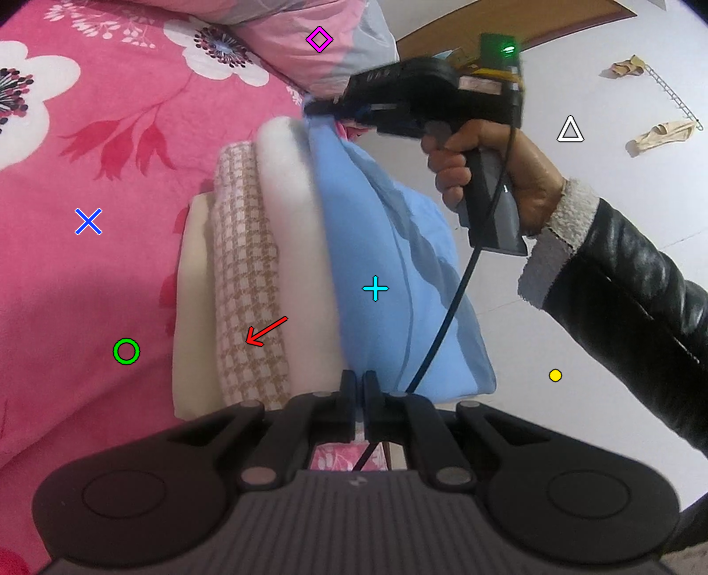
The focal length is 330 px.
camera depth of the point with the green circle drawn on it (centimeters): 23
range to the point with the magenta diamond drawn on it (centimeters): 47
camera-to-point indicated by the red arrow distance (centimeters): 23
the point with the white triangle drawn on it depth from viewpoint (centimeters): 97
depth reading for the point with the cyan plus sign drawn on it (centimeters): 19
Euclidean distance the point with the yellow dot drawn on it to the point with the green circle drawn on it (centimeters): 111
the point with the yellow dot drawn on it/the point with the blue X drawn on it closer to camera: point with the blue X drawn on it
